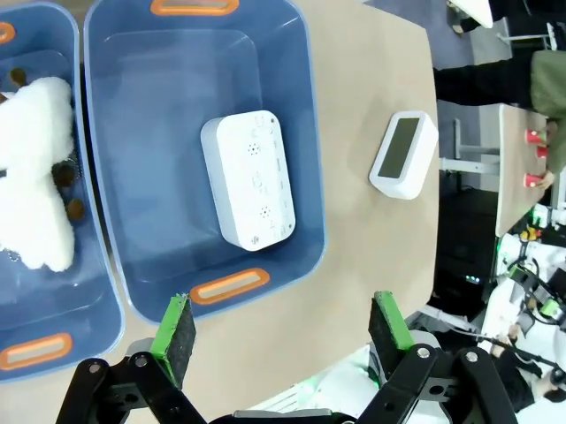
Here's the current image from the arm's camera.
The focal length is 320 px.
Compare the depth of the clock at (252, 181) and pixel (488, 317). Which is farther? Pixel (488, 317)
How much farther away does pixel (266, 374) sit than the basket at (292, 106)? 12.4 centimeters
Of pixel (194, 97) and pixel (429, 217), which one is farther from the camera? Pixel (429, 217)
What's the distance to pixel (227, 101) from the camera position? 33.4 centimeters
Tell me the distance from the viewpoint to pixel (444, 55). 221.5 centimeters
